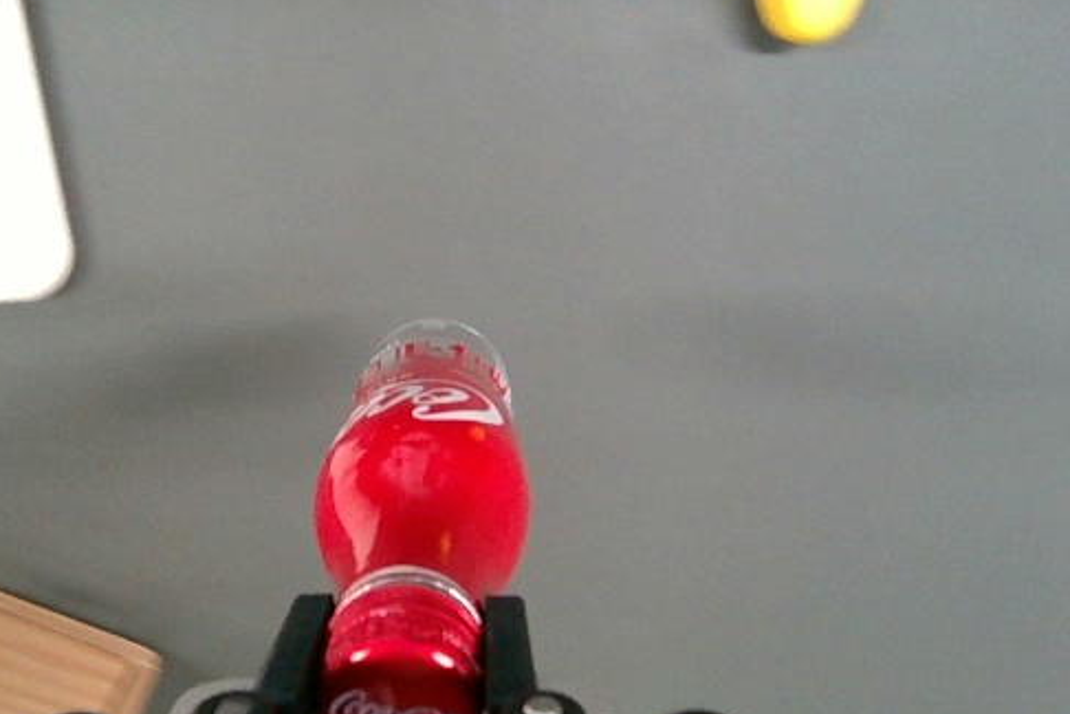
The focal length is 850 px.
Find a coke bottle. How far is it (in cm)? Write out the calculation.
Location: (423, 485)
Edge pixels: (322, 550), (520, 550)
Span in pixels = 520 - 322 = 198 px
Physical span ≈ 4.0 cm
Depth = focal length · physical span / span in pixels = 850 · 4.0 / 198 = 17.2 cm
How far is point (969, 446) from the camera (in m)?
0.602
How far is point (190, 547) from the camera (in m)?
0.593
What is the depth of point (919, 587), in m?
0.639
